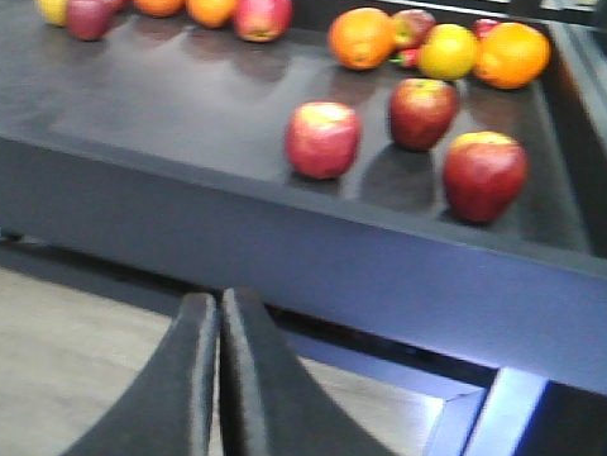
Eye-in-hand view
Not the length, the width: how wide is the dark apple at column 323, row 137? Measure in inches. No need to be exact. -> The dark apple at column 323, row 137: about 3 in.
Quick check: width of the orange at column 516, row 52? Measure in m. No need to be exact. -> Around 0.10 m across.
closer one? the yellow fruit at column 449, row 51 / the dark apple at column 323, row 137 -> The dark apple is nearer.
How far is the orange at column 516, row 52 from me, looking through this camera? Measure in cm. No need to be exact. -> About 89 cm from the camera.
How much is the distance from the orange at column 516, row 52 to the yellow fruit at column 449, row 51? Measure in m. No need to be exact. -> I get 0.09 m.
